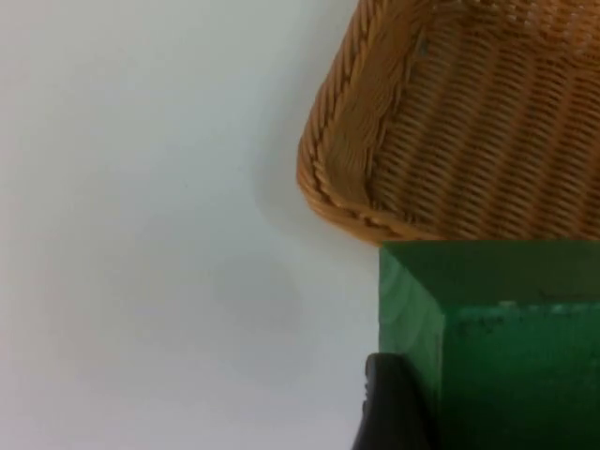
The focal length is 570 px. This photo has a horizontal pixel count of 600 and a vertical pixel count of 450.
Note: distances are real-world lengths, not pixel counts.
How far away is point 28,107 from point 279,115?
15.0 cm

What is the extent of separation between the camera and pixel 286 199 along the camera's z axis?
1.085 ft

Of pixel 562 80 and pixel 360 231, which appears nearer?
pixel 360 231

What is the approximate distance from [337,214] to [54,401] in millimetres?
176

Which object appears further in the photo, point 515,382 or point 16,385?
point 16,385

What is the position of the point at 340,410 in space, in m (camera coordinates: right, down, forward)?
(0.019, 0.090, 0.298)

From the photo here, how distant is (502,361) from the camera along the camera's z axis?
90 mm

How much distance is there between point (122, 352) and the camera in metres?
0.305

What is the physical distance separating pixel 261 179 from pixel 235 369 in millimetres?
109

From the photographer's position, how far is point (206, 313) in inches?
12.27

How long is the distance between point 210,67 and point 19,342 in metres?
0.192

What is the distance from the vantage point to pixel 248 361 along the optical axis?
30.4cm

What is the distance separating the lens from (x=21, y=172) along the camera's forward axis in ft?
1.098

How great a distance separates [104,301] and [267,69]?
0.550ft

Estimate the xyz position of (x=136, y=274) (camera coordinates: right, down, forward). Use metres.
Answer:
(-0.092, 0.021, 0.318)

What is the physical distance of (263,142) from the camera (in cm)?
34.1

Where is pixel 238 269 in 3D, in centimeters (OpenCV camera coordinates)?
(-3.6, 1.9, 31.9)

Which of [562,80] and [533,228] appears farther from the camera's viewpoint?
[562,80]

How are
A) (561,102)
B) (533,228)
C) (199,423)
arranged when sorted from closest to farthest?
(199,423) < (533,228) < (561,102)

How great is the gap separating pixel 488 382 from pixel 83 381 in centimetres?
26.0

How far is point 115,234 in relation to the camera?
0.324 m

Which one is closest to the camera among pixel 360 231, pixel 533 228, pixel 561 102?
pixel 360 231

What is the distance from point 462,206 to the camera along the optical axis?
0.318 metres
